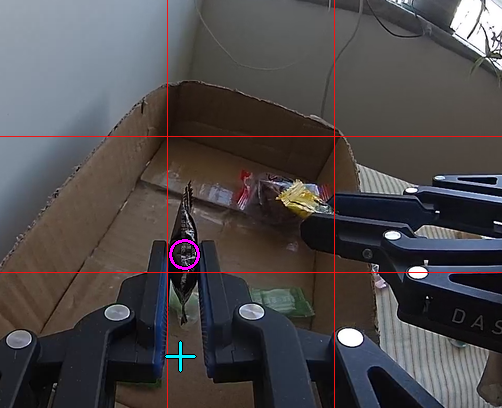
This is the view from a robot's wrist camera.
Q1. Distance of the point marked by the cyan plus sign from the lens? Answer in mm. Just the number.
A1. 162

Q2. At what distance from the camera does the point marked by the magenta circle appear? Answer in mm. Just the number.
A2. 112

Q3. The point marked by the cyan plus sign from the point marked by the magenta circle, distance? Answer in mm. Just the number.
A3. 85

